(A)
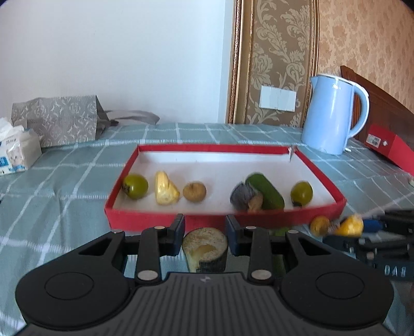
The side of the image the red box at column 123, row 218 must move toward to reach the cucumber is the right.
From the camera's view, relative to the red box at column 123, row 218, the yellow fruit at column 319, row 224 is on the right.
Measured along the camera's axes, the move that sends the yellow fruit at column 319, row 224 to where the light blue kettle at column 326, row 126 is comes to 0.21 m right, 0.20 m up and 0.27 m forward.
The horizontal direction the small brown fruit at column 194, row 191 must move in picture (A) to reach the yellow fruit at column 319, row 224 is right.
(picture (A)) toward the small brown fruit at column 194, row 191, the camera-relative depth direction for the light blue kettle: closer
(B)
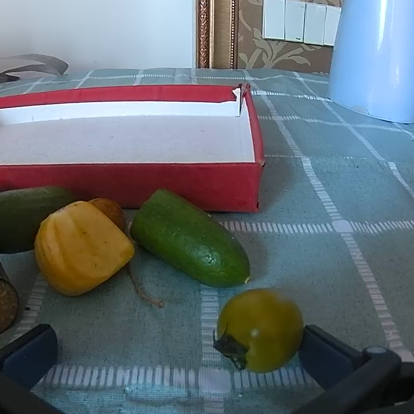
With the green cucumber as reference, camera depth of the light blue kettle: farther.
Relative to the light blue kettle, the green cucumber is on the left in the image.
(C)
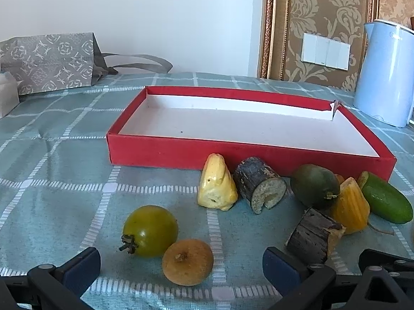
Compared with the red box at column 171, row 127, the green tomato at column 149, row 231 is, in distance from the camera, closer.
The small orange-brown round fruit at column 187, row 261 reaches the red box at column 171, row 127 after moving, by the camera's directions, 0.02 m left, 0.12 m up and 0.19 m forward.
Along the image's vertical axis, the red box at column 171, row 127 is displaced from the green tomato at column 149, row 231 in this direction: up.
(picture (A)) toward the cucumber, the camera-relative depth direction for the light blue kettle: closer
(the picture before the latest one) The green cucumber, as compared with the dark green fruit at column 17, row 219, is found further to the right in the image.
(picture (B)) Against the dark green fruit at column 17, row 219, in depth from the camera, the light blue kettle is farther.
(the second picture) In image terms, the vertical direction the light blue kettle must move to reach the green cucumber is down.
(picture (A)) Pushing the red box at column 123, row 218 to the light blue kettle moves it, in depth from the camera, farther
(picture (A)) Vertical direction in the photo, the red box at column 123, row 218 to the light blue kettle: up.
